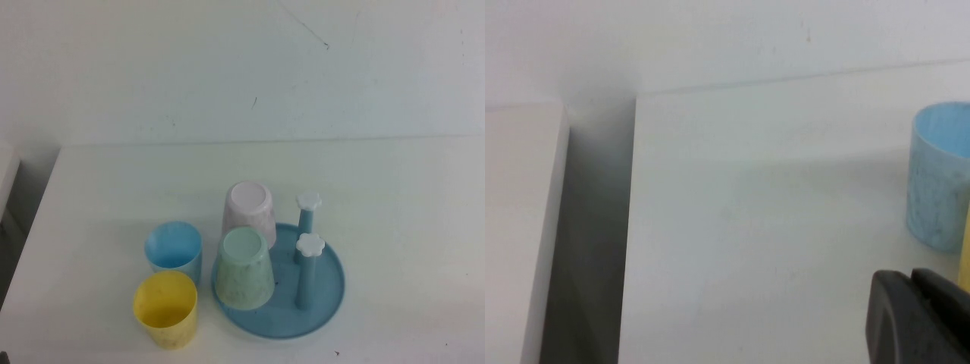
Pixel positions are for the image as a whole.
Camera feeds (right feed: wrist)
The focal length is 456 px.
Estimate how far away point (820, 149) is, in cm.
46.4
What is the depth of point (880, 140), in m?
0.471
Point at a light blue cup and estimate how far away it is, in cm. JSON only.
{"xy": [943, 175], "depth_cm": 30.0}
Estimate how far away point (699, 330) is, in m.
0.302
